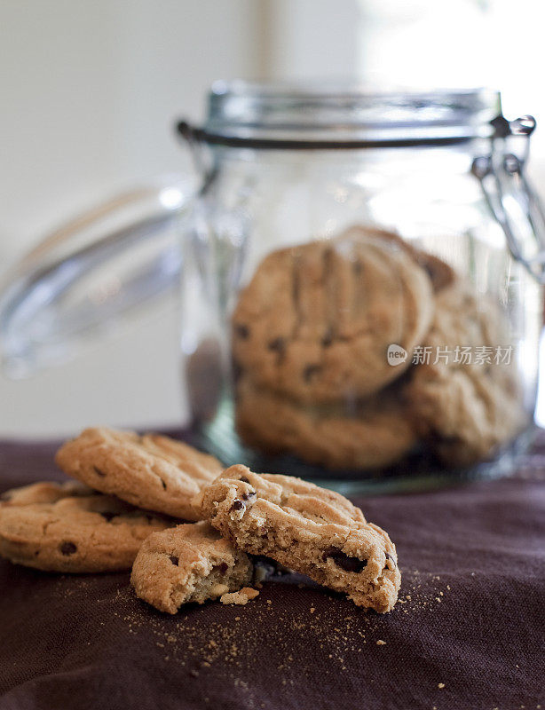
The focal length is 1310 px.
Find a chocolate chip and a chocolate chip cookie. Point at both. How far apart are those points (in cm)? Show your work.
Chocolate chip: pixel (344, 560), depth ≈ 33.9 cm
Chocolate chip cookie: pixel (305, 532), depth ≈ 33.8 cm
Gap across the image ≈ 1.3 cm
Depth gap = 33.9 − 33.8 = 0.1 cm
Total distance = √(gap across the image² + depth gap²) = √(1.3² + 0.1²) = 1.3 cm
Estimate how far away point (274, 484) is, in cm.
35.3
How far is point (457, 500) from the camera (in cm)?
42.8
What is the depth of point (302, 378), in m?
0.425
